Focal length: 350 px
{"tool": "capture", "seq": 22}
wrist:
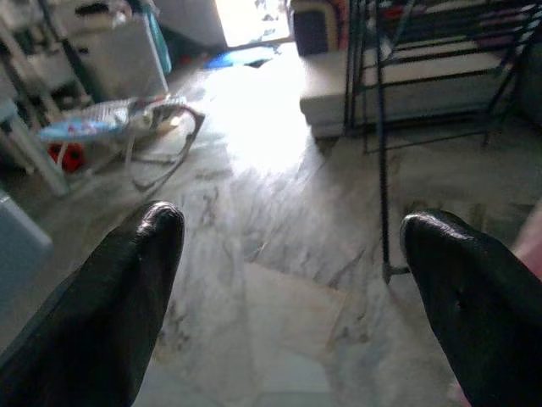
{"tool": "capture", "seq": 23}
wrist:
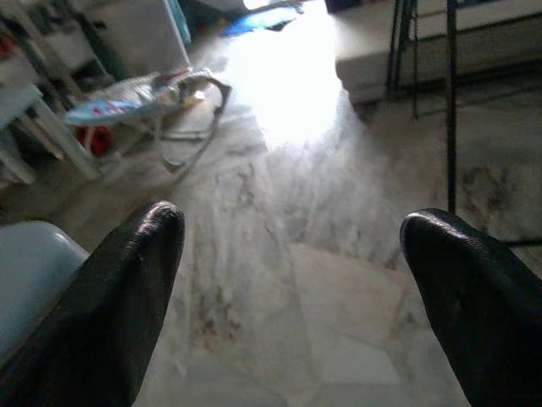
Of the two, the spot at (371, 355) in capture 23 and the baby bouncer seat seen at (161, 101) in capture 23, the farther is the baby bouncer seat seen at (161, 101) in capture 23.
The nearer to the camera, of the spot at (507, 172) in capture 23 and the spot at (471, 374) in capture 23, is the spot at (471, 374) in capture 23.
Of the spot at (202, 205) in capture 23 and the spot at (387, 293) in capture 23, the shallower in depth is the spot at (387, 293) in capture 23.
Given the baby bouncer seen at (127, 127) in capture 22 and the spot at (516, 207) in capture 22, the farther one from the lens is the baby bouncer seen at (127, 127) in capture 22.
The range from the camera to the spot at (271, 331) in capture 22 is 84.6 centimetres.
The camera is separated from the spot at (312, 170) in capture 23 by 115.5 centimetres.
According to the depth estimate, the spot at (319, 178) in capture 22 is 127.3 centimetres from the camera.
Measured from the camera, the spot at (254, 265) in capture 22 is 101.0 centimetres away.
